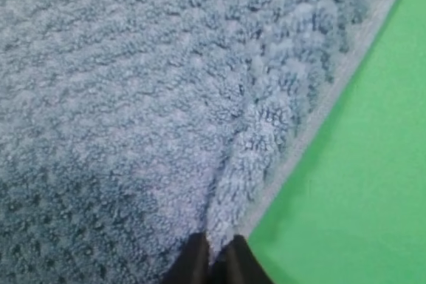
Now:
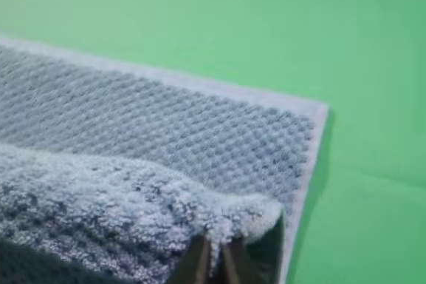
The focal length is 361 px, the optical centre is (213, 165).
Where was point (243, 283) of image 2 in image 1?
on the gripper
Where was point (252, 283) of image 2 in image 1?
on the gripper
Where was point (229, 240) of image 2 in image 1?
on the gripper
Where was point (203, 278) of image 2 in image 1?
on the gripper
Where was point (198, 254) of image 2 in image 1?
on the gripper
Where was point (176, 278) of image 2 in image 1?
on the gripper
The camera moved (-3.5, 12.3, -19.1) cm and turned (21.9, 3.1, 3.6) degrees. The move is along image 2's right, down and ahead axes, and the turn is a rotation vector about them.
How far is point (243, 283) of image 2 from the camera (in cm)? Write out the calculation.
Same point in image 1: it moves with the camera, so can't triangulate
Depth ≈ 8.8 cm
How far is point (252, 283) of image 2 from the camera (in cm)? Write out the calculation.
Same point in image 1: it moves with the camera, so can't triangulate
Depth ≈ 8.8 cm
